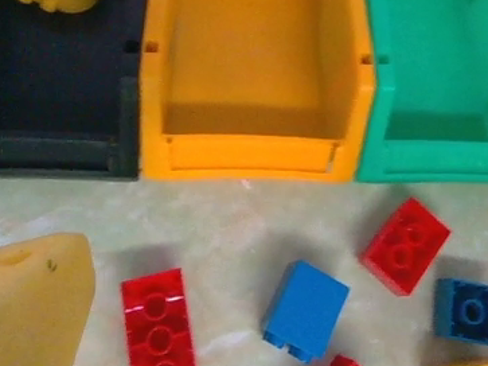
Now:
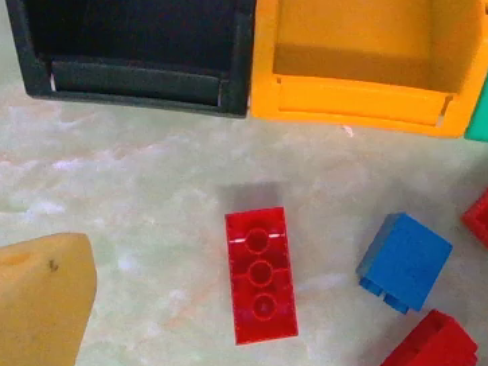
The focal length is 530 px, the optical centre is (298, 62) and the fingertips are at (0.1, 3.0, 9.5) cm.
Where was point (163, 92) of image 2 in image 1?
[49, 161]
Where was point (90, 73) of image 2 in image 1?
out of view
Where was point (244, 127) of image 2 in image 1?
[138, 189]
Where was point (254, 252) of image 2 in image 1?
[152, 318]
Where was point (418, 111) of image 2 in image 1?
[309, 159]
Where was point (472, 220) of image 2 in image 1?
[368, 260]
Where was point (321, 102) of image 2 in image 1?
[214, 159]
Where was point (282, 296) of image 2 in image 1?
[184, 362]
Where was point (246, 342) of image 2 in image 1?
out of view
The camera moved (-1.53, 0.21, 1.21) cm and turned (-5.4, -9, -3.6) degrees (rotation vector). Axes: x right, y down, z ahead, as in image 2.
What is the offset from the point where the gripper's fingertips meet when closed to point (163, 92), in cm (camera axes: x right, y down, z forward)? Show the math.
Match in image 1: (49, 161)
Lens distortion: small, but the point shifts too little to triangulate reliably
Depth ≈ 28.6 cm
Right of the camera = (x - centre x) · depth / focal length = (163 - 298) · 28.6 / 530 = -7.3 cm
Down from the camera = (y - centre y) · depth / focal length = (92 - 62) · 28.6 / 530 = 1.6 cm
From the fingertips = (right, down, depth) - fingertips = (-7.3, 1.6, 28.6) - (0.1, 3.0, 9.5) = (-7.4, -1.4, 19.1) cm
Is that point where the fingertips would close? no
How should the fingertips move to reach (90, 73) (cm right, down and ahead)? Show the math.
Match in image 1: out of view, so can't triangulate
Depth ≈ 28.0 cm
Right of the camera = (x - centre x) · depth / focal length = (90 - 298) · 28.0 / 530 = -11.0 cm
Down from the camera = (y - centre y) · depth / focal length = (73 - 62) · 28.0 / 530 = 0.6 cm
From the fingertips = (right, down, depth) - fingertips = (-11.0, 0.6, 28.0) - (0.1, 3.0, 9.5) = (-11.1, -2.4, 18.5) cm
Is that point where the fingertips would close? no
